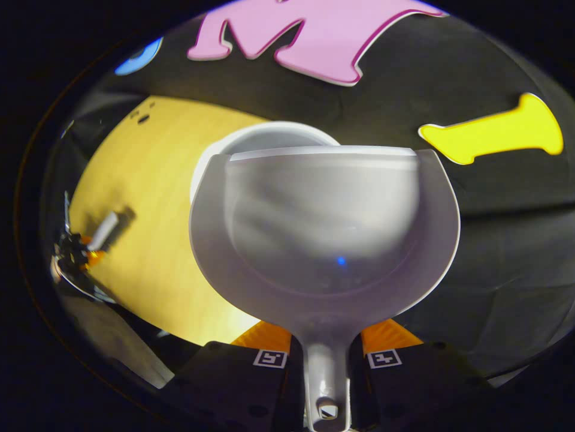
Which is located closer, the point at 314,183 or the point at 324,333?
the point at 324,333

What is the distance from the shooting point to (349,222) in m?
0.155

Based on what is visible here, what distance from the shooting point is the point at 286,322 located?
0.103 meters

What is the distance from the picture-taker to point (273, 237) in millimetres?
164

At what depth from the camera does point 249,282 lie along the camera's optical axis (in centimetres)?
14.2

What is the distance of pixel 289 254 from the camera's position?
158mm

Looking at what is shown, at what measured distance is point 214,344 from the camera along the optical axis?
69 millimetres

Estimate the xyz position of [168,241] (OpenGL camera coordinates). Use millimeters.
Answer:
(-299, -66, -404)

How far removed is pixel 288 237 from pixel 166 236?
0.392 meters

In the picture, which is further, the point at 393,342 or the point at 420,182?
the point at 420,182

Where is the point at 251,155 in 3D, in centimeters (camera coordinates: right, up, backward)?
(-3.7, 6.5, -17.4)

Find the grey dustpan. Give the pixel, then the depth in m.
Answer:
(323,228), 0.159 m

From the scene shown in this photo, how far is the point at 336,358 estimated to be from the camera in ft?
0.232

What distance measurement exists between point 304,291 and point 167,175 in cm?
48.6

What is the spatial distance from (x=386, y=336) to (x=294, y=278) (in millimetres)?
90

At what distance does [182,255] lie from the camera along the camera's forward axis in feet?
1.330

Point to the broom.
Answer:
(105, 231)

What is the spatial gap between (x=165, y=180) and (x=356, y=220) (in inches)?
19.26

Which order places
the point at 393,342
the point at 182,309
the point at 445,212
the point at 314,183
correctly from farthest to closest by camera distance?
the point at 182,309
the point at 314,183
the point at 445,212
the point at 393,342
